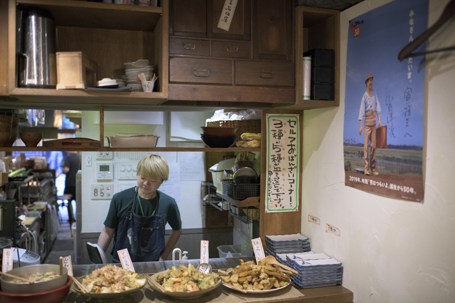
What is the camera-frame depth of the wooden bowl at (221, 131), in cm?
229.7
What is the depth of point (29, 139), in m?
2.041
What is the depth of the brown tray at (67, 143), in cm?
205.1
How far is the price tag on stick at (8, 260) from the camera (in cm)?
196.7
